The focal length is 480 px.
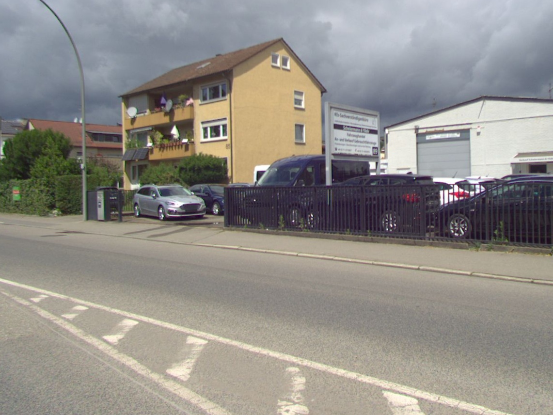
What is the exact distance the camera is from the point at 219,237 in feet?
47.6

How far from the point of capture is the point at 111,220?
2278 centimetres

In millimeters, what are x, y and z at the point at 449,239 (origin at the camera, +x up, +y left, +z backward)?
(-698, -3883, -10589)

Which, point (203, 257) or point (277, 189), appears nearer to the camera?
point (203, 257)

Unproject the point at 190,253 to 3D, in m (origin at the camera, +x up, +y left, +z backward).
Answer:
(-1.04, 1.99, -11.67)

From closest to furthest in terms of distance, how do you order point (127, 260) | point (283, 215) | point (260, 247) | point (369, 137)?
point (127, 260), point (260, 247), point (283, 215), point (369, 137)

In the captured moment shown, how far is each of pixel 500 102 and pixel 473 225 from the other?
21568 millimetres

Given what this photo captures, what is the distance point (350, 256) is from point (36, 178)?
78.4 ft

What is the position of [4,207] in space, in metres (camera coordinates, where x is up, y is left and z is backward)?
(0.05, 16.09, -30.70)

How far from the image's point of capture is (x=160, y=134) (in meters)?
42.1

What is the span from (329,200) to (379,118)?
3.79 m

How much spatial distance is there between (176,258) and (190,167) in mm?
21735

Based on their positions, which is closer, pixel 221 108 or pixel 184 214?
pixel 184 214

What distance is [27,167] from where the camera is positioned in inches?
1121

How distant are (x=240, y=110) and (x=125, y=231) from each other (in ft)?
58.3

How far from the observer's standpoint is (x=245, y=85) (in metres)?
34.5

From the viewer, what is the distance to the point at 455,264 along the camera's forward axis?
8.80m

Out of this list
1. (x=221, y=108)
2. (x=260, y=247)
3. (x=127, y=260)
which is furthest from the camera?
(x=221, y=108)

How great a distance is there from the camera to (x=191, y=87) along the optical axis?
38.3 meters

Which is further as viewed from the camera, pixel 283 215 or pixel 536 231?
pixel 283 215

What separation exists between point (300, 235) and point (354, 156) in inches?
118

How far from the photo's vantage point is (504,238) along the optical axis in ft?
33.0

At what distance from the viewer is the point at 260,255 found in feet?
36.5
